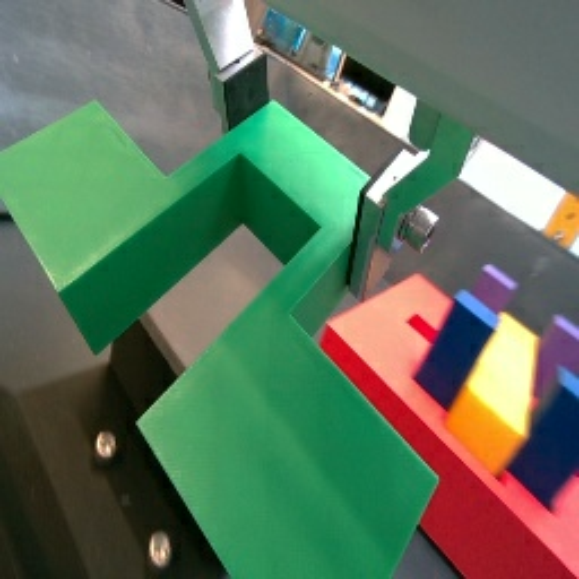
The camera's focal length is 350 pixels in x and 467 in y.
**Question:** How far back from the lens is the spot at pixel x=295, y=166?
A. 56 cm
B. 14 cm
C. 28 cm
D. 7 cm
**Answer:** B

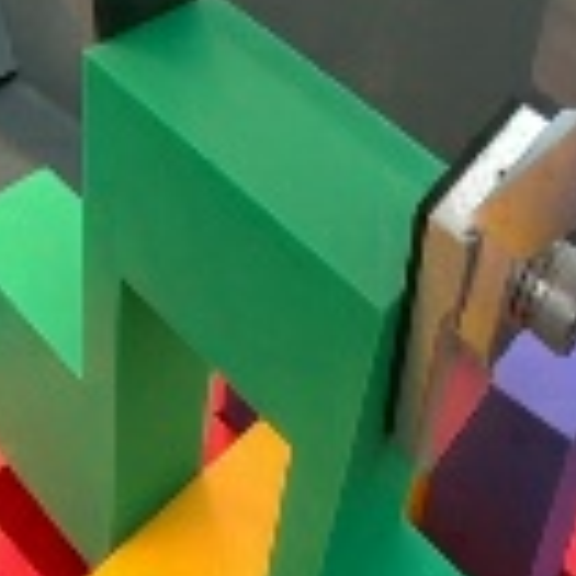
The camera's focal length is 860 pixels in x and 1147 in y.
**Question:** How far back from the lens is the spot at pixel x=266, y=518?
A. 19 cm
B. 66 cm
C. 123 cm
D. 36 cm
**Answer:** A

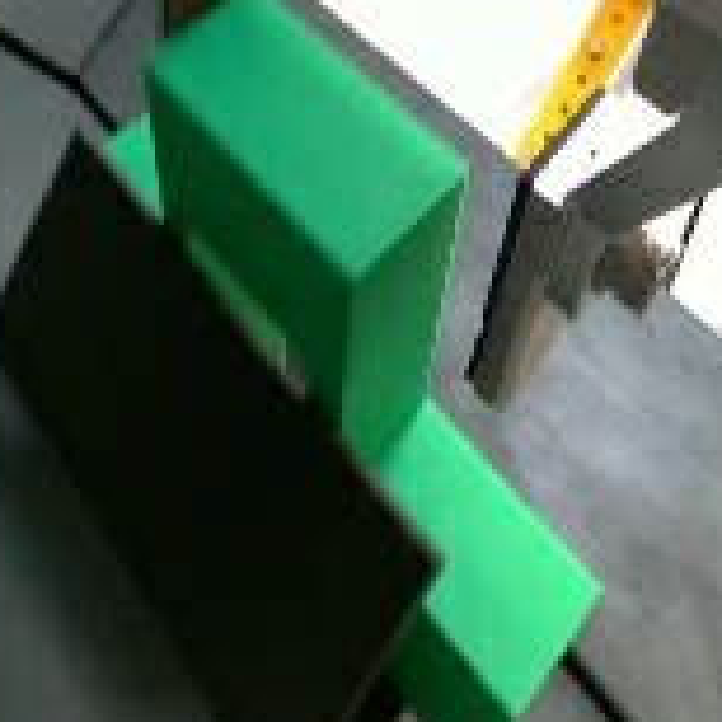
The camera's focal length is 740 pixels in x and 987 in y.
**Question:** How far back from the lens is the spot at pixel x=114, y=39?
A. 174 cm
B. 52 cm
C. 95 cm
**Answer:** B

